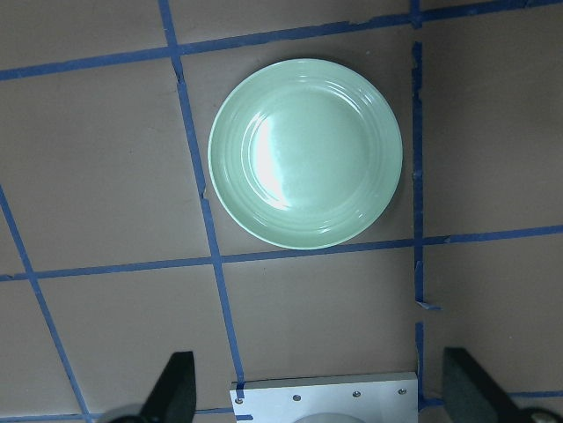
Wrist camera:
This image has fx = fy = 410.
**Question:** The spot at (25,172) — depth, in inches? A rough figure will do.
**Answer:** Approximately 18 inches.

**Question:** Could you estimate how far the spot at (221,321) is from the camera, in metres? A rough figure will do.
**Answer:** 0.52 metres.

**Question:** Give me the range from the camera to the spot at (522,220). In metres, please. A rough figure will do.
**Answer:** 0.45 metres, roughly.

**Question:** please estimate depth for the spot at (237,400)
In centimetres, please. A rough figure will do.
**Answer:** 56 centimetres or so.

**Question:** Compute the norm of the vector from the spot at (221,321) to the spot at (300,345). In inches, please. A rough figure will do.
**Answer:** Around 4 inches, point to point.

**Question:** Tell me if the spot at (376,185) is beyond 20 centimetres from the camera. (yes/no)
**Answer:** Yes.

